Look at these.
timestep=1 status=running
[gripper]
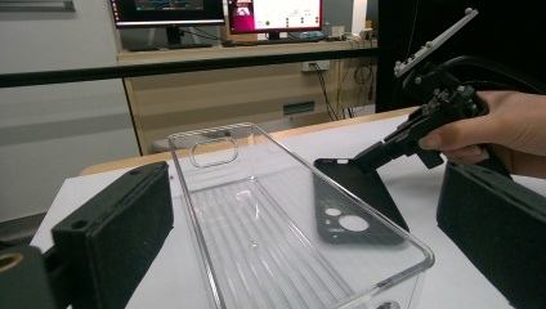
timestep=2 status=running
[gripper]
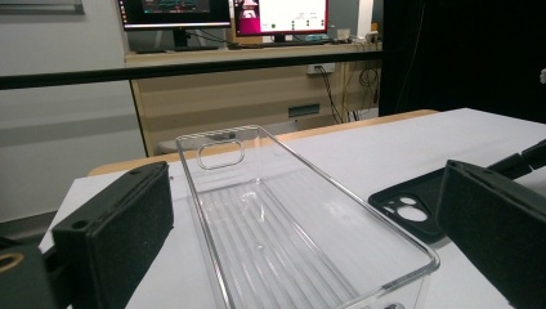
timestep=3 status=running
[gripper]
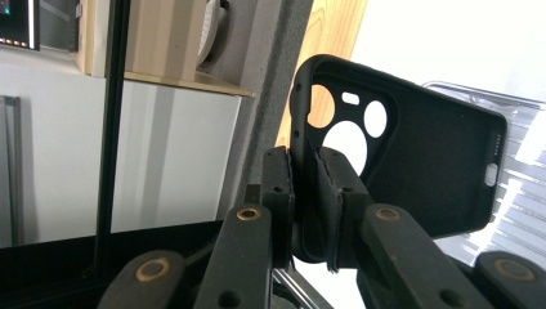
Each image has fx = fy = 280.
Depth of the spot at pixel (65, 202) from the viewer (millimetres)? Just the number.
1089

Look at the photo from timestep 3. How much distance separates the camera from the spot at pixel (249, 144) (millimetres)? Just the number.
1465

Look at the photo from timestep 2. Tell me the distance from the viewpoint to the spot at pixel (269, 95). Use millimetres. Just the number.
1565

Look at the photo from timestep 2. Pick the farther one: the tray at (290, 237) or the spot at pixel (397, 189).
spot at pixel (397, 189)

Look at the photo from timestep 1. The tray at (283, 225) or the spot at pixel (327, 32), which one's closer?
tray at (283, 225)

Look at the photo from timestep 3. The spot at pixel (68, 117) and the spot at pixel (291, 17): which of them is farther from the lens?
spot at pixel (291, 17)

